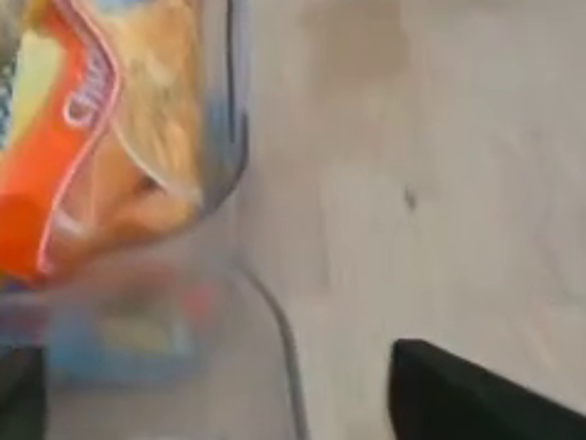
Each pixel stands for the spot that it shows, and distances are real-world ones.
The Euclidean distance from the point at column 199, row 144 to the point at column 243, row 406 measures 4 inches.
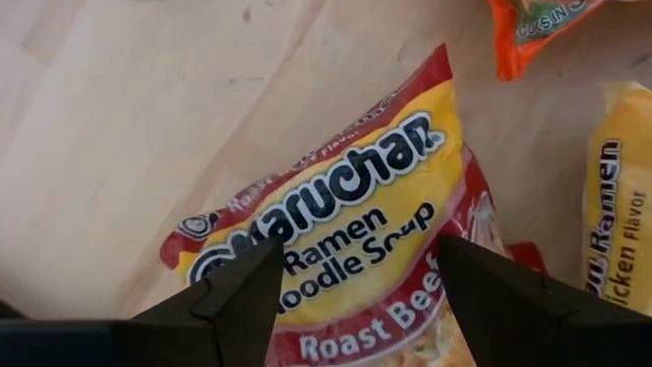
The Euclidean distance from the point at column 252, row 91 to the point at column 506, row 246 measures 5 inches.
